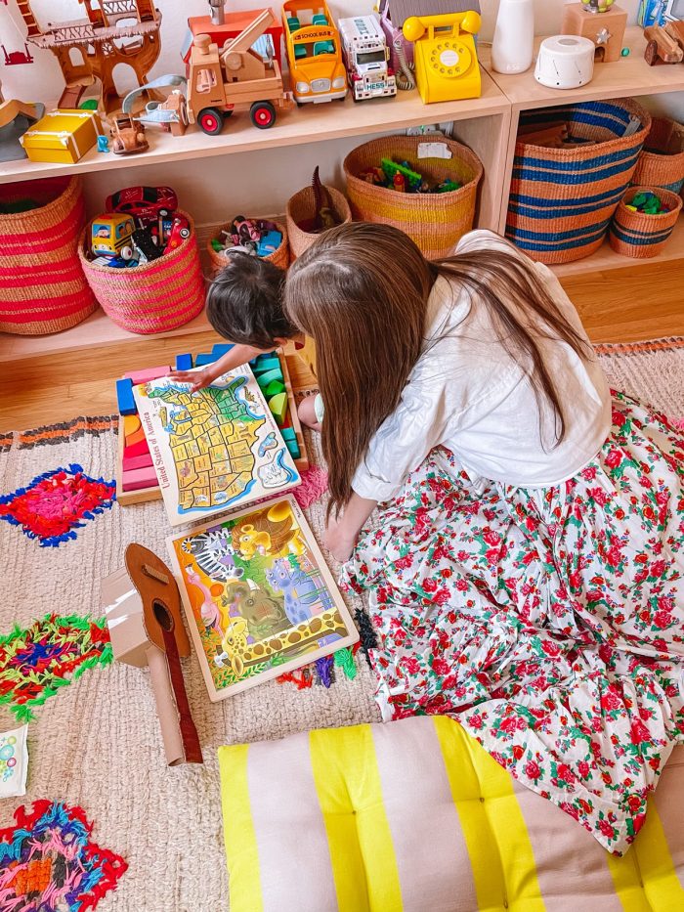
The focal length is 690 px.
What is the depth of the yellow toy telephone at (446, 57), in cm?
146.3
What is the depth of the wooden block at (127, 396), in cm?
150.3
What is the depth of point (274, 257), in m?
1.705
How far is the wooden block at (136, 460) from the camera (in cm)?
142.9
